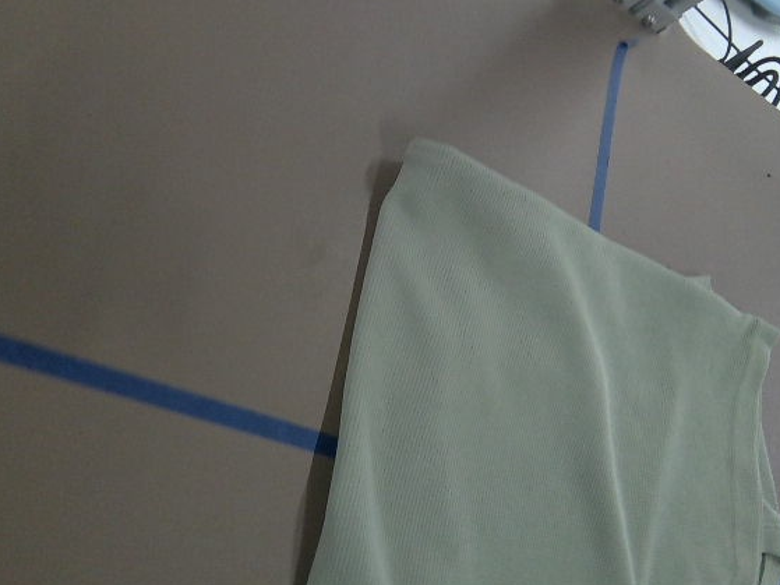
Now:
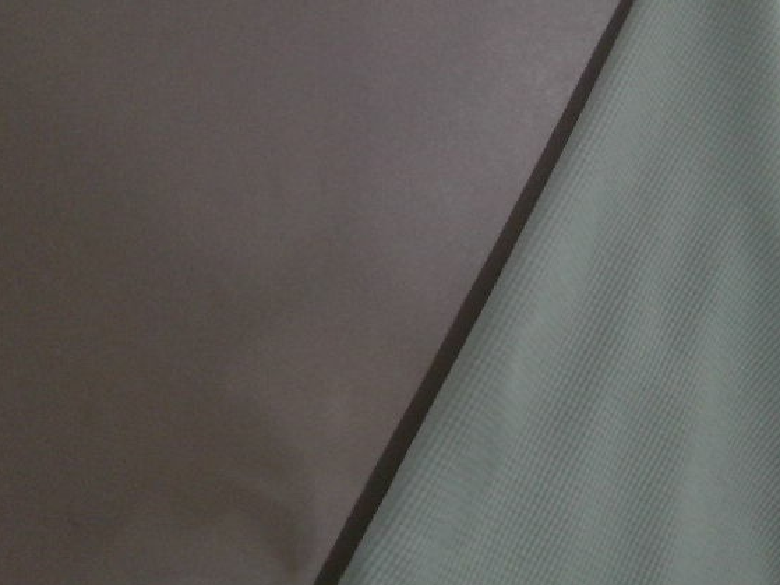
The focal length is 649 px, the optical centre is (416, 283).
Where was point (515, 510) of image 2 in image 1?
out of view
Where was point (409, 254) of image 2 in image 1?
out of view
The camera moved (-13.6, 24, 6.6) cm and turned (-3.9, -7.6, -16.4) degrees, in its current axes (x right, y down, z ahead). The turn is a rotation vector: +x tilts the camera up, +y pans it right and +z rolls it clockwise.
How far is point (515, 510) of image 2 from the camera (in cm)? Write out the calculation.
Match in image 1: out of view, so can't triangulate
Estimated depth: about 18.8 cm
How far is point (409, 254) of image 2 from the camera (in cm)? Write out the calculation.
Match in image 1: out of view, so can't triangulate
Estimated depth: about 17.9 cm
